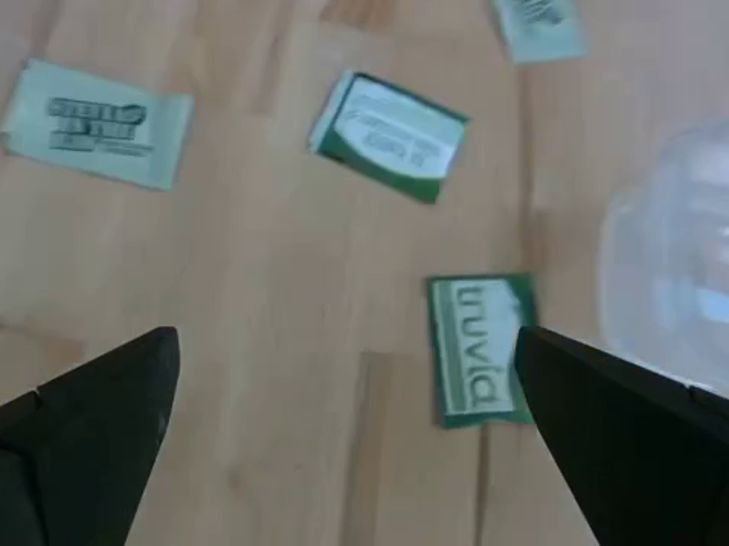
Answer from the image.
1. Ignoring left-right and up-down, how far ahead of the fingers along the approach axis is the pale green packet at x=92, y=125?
About 9.1cm.
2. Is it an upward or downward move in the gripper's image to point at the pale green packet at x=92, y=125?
Up, in its own frame.
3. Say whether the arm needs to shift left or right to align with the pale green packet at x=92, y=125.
It's left for the pale green packet at x=92, y=125.
